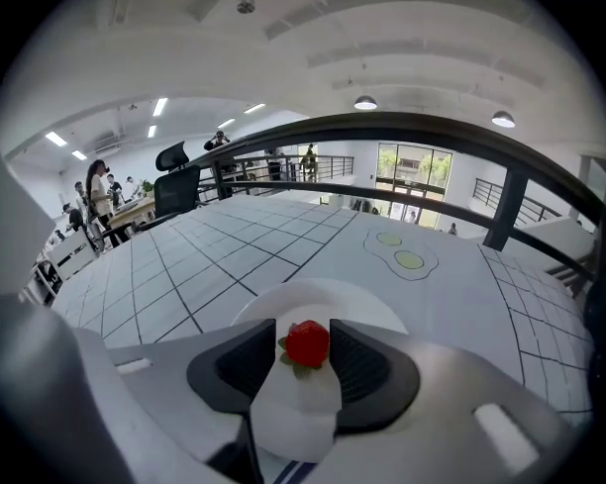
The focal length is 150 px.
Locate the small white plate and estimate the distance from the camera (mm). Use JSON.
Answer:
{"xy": [282, 300], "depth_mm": 147}

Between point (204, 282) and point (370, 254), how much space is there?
0.241 meters

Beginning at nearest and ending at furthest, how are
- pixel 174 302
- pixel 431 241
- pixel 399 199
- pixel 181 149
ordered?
1. pixel 174 302
2. pixel 431 241
3. pixel 399 199
4. pixel 181 149

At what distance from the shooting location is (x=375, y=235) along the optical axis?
26.3cm

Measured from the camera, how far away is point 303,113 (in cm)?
326.5

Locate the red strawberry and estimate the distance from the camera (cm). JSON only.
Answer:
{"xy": [308, 342], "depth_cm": 9.4}

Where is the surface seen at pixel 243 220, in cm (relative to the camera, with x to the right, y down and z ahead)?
(-15.0, -5.5, 35.9)

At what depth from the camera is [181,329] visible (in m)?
0.117

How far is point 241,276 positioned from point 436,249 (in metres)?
0.317

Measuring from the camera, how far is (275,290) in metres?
0.152

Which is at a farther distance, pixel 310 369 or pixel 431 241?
pixel 431 241

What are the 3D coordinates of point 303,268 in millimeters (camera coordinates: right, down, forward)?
(1, 36, 197)

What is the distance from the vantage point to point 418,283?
0.512 ft

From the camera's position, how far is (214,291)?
0.164m

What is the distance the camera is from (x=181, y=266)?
20.6cm

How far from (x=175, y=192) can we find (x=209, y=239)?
99.8cm

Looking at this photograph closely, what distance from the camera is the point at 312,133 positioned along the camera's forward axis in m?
0.420

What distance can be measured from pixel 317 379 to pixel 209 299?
14.3 cm

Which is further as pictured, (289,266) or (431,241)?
(431,241)
